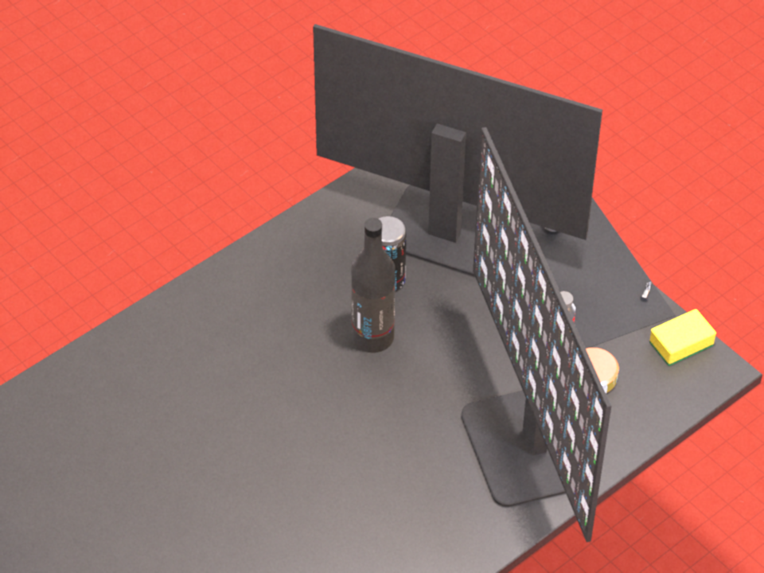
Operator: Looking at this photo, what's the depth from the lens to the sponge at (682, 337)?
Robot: 12.1 feet
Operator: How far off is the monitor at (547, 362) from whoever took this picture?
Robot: 10.8 feet
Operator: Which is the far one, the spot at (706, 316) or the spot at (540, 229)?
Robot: The spot at (706, 316)
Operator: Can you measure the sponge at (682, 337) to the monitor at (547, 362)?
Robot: 1.6 feet
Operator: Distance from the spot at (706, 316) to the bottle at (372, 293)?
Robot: 4.4 feet
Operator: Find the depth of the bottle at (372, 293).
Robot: 11.7 feet
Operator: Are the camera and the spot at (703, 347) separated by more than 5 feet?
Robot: Yes
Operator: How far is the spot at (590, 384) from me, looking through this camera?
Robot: 10.1 feet
